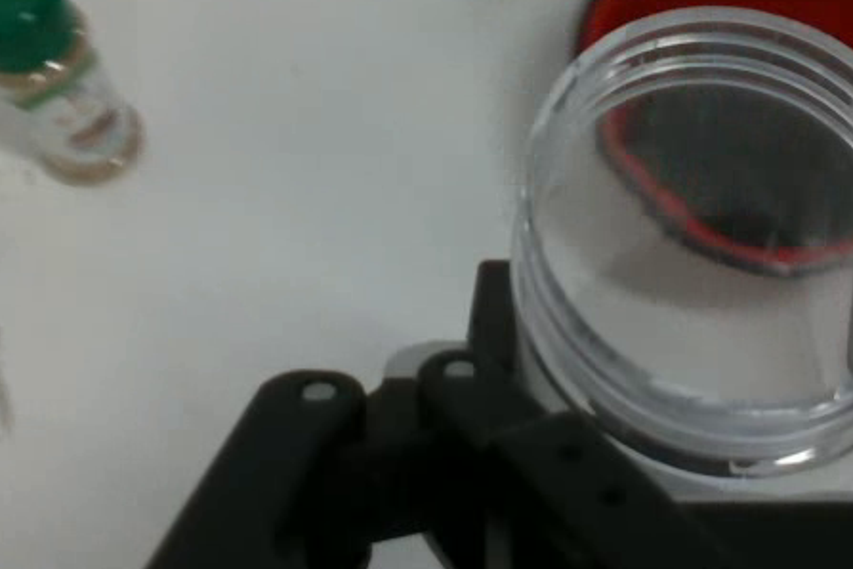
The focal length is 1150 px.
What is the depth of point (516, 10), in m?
0.48
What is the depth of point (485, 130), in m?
0.45
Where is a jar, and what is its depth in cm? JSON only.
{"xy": [4, 4], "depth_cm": 35.7}
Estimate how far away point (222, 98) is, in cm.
45.9
